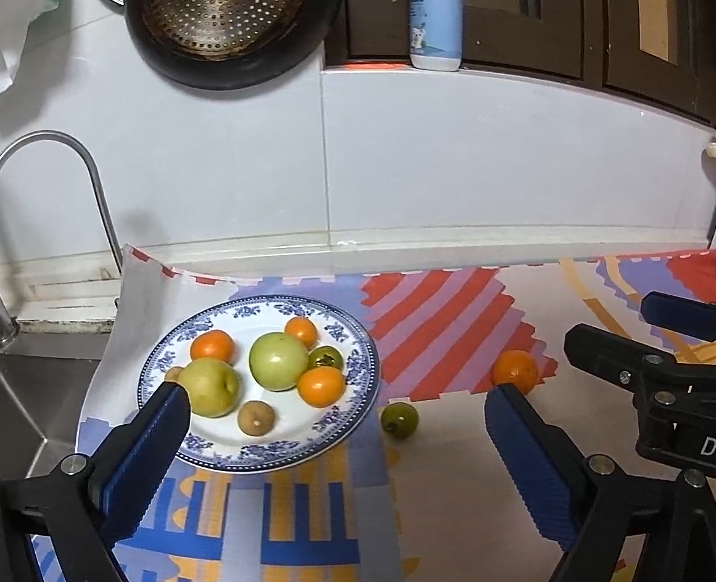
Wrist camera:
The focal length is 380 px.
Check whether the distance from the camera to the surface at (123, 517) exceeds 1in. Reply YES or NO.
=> YES
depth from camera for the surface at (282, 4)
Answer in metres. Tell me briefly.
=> In camera coordinates, the surface at (282, 4) has a depth of 0.266m.
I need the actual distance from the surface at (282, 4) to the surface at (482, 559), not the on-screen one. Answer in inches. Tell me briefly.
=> Measured in 3D, the distance from the surface at (282, 4) to the surface at (482, 559) is 18.1in.
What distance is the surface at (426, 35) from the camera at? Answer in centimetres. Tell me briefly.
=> The surface at (426, 35) appears at a camera distance of 33.8cm.
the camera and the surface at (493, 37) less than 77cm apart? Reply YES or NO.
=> YES
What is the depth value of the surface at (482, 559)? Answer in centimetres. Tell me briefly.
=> The surface at (482, 559) appears at a camera distance of 18.8cm.
